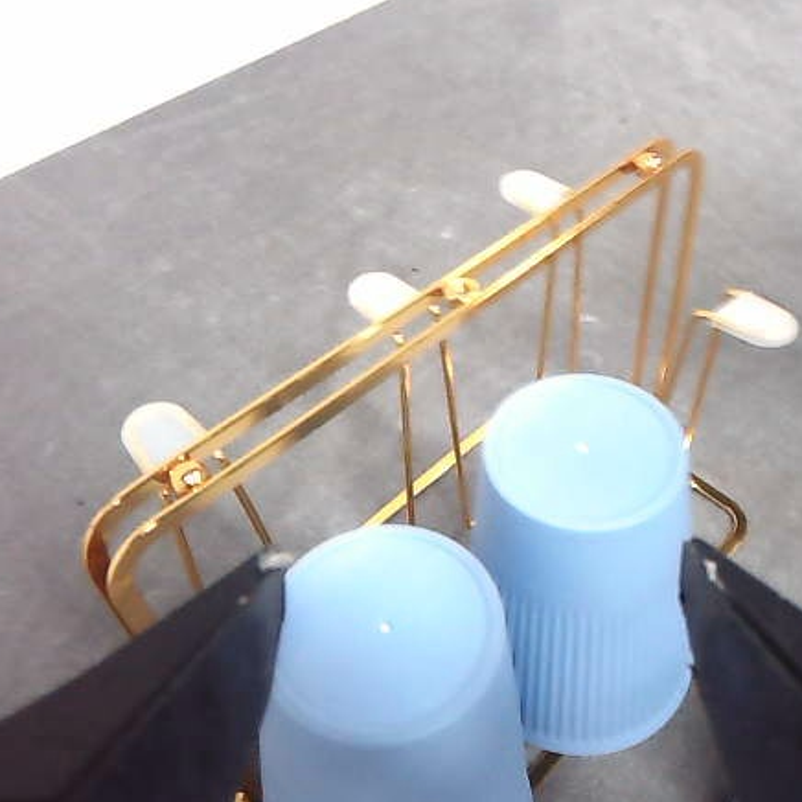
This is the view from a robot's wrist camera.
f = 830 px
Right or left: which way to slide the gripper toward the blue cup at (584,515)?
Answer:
right
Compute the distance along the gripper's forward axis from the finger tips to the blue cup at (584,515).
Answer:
8.4 cm
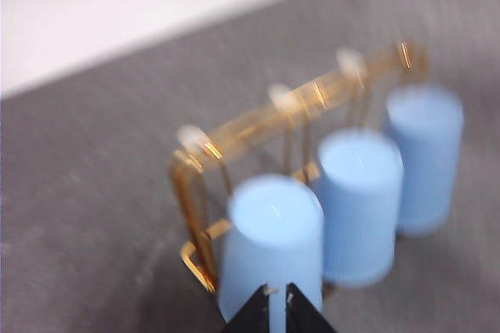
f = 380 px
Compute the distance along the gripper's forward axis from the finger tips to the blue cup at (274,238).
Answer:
9.8 cm
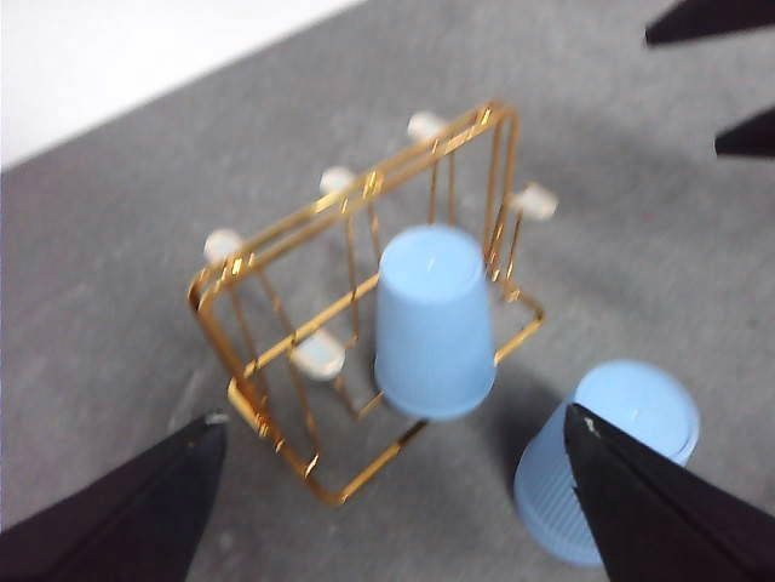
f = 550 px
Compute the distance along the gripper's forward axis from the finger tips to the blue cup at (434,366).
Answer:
17.4 cm
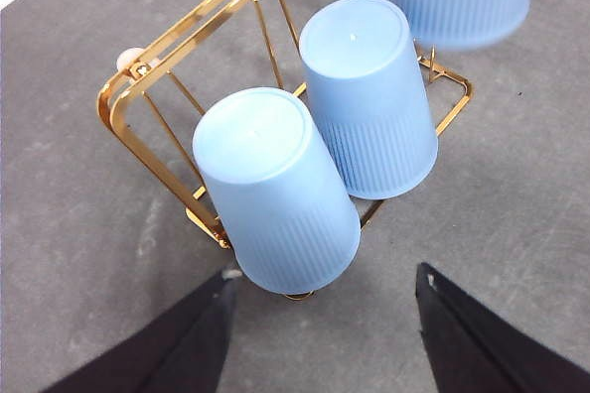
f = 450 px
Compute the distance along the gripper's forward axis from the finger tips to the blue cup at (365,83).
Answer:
11.6 cm
